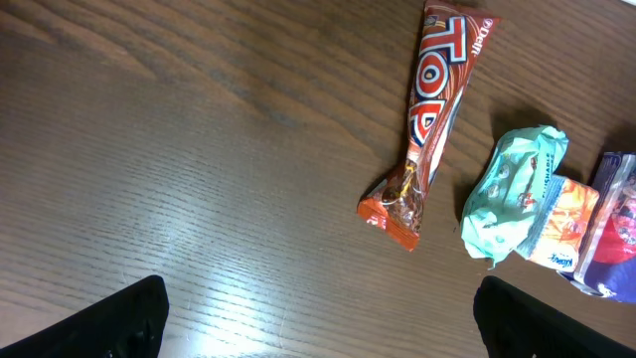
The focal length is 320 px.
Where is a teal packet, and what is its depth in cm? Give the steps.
Location: (507, 198)
Edges: (478, 257), (543, 126)
Apparent size = sqrt((543 - 478)**2 + (257 - 126)**2) = 146 px
Physical size ~ 11.0 cm
Distance from the camera = focal length * physical size / apparent size = 320 * 11.0 / 146 = 24.1 cm
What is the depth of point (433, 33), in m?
0.22
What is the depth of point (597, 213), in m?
0.27
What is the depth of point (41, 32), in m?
0.20
